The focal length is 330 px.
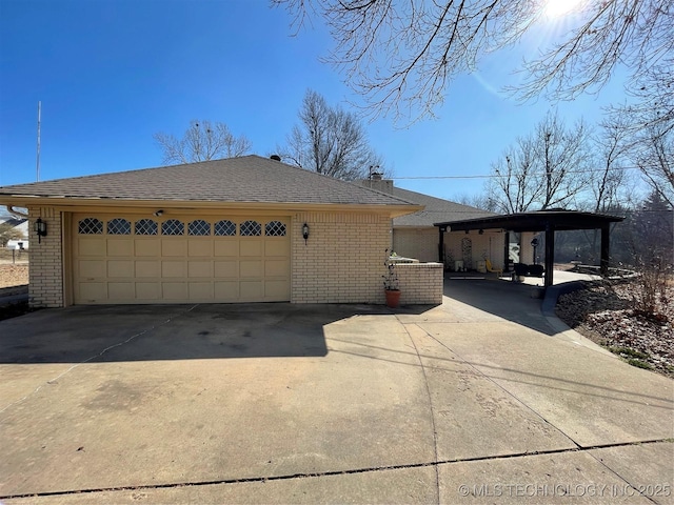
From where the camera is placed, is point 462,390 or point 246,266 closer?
point 462,390

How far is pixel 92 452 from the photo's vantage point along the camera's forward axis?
7.52ft

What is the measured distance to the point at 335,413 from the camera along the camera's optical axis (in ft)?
9.42

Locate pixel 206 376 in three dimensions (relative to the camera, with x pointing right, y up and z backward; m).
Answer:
(-1.44, -1.37, -3.61)

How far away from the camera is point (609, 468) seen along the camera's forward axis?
2.25 meters

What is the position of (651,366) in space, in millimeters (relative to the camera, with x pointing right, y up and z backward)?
(4107, -1493, -4273)

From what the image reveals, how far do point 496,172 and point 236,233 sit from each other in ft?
90.4

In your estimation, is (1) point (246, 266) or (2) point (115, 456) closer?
(2) point (115, 456)

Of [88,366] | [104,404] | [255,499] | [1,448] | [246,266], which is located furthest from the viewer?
[246,266]

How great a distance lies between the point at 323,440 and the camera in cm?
249

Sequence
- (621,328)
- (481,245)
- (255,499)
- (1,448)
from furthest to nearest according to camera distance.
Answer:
(481,245) > (621,328) > (1,448) > (255,499)

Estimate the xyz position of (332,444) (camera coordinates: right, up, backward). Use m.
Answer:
(-0.04, -1.44, -2.44)

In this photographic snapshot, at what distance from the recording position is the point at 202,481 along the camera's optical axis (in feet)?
6.74

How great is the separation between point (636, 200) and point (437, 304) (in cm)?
3045

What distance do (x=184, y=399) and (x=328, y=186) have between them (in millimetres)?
6102

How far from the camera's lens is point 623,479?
7.07 ft

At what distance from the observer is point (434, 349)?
15.2ft

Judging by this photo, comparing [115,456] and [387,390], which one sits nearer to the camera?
[115,456]

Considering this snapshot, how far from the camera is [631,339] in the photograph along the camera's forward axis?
531 cm

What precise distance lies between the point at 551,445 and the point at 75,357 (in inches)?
203

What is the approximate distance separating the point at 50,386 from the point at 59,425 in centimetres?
93

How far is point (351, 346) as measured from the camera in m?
4.70

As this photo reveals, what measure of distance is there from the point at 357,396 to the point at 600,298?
25.5ft
